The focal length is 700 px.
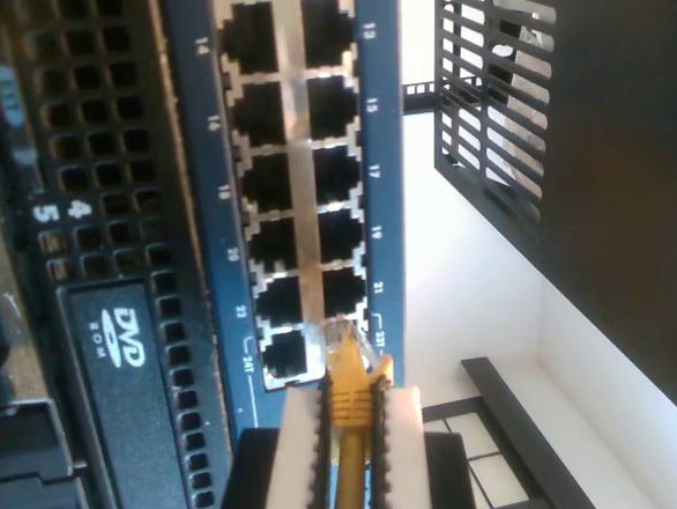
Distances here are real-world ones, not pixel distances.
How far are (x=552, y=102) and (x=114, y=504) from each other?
1.071 ft

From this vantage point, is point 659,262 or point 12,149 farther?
point 659,262

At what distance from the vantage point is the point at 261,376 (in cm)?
16.4

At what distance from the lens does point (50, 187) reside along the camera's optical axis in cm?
12.3

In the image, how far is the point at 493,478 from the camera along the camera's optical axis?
14.177 ft

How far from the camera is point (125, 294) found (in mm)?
136

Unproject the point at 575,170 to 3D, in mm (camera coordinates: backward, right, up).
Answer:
(-384, 130, 46)

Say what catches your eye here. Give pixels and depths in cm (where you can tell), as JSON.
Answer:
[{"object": "blue network switch", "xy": [381, 149], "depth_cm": 14.6}, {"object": "DVD drive", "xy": [125, 336], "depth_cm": 13.9}, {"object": "yellow cable", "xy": [348, 440]}]

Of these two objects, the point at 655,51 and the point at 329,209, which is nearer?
the point at 329,209

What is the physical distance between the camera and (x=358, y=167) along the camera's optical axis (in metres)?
0.147

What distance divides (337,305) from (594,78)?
0.250 meters

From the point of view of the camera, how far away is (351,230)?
154 millimetres

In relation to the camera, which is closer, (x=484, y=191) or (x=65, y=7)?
(x=65, y=7)

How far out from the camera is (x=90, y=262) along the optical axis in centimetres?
13.1

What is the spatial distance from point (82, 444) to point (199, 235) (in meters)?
0.050

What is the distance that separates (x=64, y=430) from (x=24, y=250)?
41 mm

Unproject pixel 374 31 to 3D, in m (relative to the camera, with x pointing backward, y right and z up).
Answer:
(-0.135, 0.007, 0.043)

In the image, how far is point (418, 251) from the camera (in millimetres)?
4336
